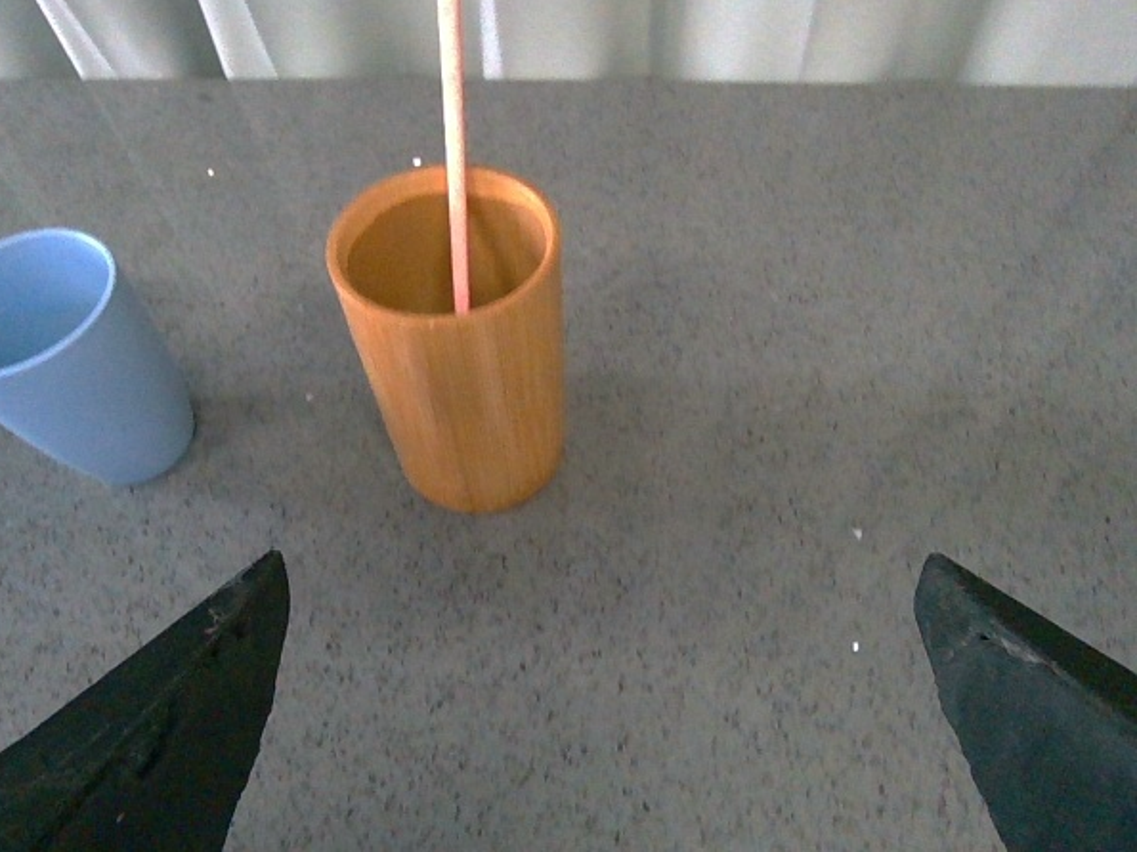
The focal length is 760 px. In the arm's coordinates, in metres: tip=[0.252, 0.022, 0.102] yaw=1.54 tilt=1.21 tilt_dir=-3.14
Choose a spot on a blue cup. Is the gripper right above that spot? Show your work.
Blue cup: pixel (35, 327)
Going straight down, the gripper lands at: (596, 849)
Gap right in the picture ≈ -0.236 m
Gap up in the picture ≈ 0.189 m
Picture right, in the arm's axes = (cos(yaw), sin(yaw)) = (cos(1.54), sin(1.54)) = (0.031, 1.000)
Picture up, in the arm's axes = (-sin(yaw), cos(yaw)) = (-1.000, 0.031)
Move = gap right × picture right + gap up × picture up = -0.236 × (0.031, 1.000) + 0.189 × (-1.000, 0.031) = (-0.196, -0.230) m
Target = tip + move = (0.252, 0.022) + (-0.196, -0.230) = (0.056, -0.208) m
Distance to move = √((-0.196)² + (-0.230)²) = 0.302 m
Lined up (within 0.02 m)? 0.302 ≥ 0.02, so no
